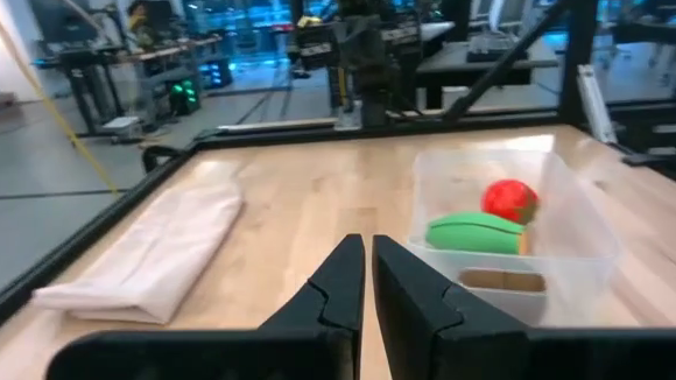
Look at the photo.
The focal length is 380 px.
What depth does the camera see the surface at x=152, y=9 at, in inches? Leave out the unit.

154.7

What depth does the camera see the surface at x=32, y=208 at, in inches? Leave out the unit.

102.0

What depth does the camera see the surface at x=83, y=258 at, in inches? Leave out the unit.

16.9

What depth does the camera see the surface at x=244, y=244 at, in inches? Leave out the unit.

16.8

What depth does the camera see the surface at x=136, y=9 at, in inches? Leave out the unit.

151.3

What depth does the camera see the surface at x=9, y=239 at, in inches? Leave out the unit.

86.6

